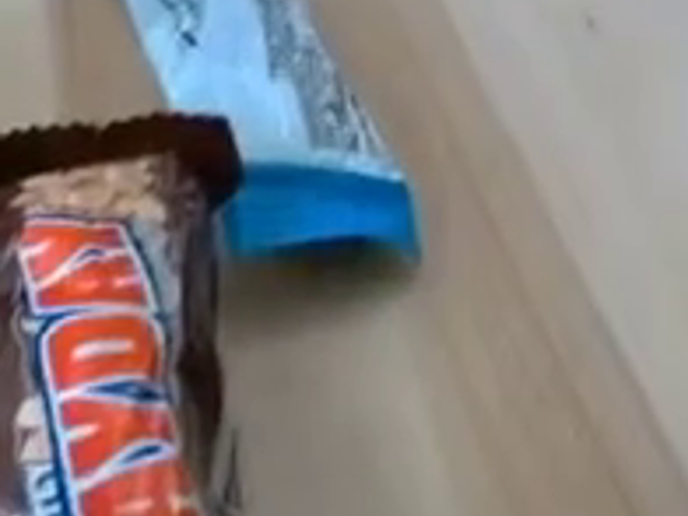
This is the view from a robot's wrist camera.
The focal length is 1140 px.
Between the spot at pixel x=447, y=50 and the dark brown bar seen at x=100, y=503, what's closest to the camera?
The nearer to the camera, of the spot at pixel x=447, y=50 and the dark brown bar seen at x=100, y=503, is the dark brown bar seen at x=100, y=503.
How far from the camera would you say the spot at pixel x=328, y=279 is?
In this image, the depth of the spot at pixel x=328, y=279 is roughly 16.8 cm.
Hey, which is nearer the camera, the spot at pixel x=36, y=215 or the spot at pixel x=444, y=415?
From the camera's viewpoint, the closer of the spot at pixel x=36, y=215 and the spot at pixel x=444, y=415 is the spot at pixel x=36, y=215.
